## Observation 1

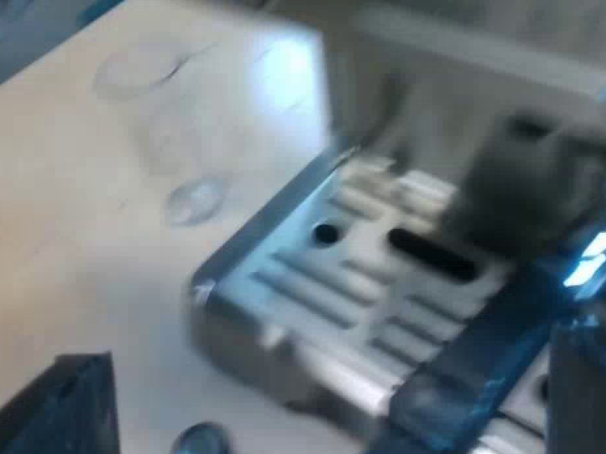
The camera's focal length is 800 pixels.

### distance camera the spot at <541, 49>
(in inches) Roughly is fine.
About 7 in.

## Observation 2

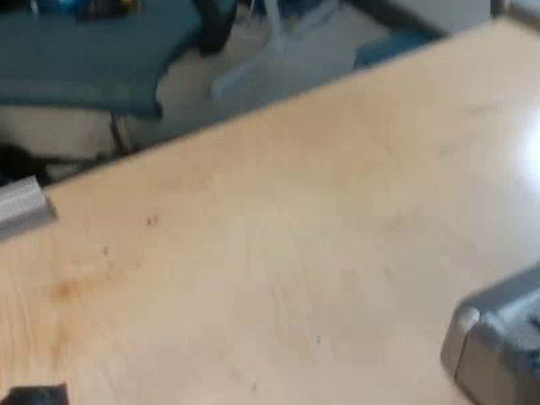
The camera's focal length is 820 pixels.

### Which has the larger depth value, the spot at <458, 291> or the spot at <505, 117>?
The spot at <505, 117>.

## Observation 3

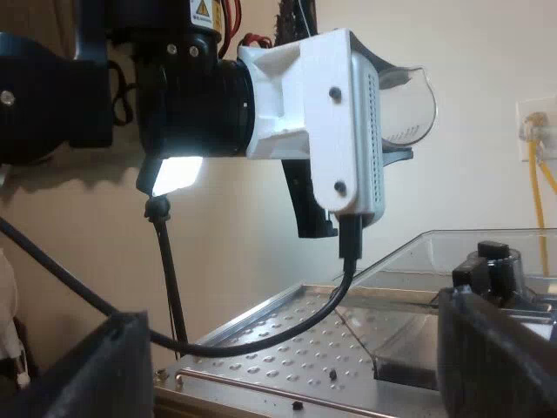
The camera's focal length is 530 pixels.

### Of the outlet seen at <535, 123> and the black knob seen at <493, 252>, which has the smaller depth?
The black knob.

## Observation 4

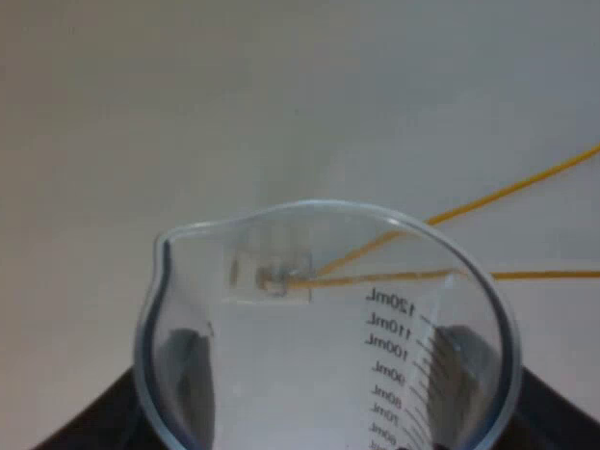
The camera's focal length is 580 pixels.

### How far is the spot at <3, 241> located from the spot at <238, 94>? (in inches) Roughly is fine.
About 12 in.

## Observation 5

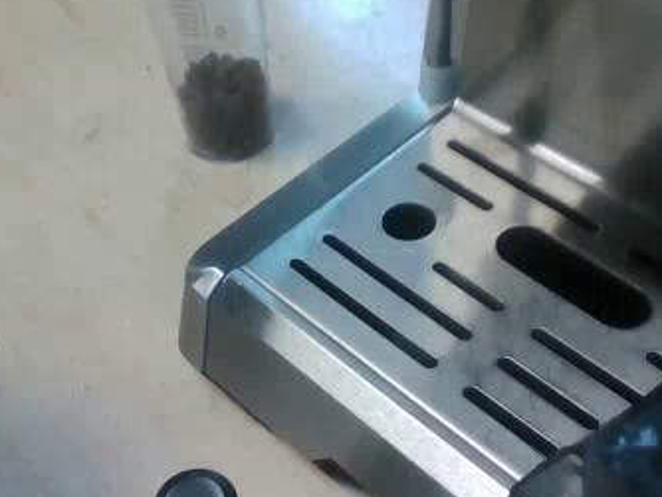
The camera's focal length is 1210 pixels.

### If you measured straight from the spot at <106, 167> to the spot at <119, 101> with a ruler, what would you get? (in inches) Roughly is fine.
About 2 in.

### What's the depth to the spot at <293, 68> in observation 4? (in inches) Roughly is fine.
About 27 in.

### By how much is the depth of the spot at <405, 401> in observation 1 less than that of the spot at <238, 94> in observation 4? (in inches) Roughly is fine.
17 in.

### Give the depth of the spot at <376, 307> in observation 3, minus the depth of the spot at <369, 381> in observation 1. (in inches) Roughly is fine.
-2 in.

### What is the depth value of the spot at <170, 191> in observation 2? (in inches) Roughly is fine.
About 27 in.

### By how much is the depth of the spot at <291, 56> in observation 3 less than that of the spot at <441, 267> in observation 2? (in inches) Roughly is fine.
11 in.

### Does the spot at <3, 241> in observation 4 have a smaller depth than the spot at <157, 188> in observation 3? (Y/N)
Y.

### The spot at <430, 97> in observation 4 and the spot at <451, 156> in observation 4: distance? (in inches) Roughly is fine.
About 3 in.

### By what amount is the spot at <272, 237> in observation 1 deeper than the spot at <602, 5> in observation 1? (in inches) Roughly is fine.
About 11 in.

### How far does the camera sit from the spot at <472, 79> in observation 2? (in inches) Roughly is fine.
About 29 in.

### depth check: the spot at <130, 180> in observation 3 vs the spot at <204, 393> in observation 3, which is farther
The spot at <130, 180> in observation 3.

